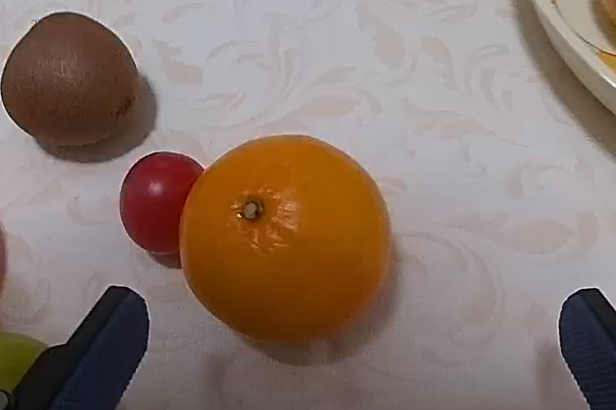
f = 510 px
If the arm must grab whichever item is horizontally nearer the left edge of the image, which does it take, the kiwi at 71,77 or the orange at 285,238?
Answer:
the kiwi
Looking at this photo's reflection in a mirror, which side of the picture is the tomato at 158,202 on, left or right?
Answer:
right
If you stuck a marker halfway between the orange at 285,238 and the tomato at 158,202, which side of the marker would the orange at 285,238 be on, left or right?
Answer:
right
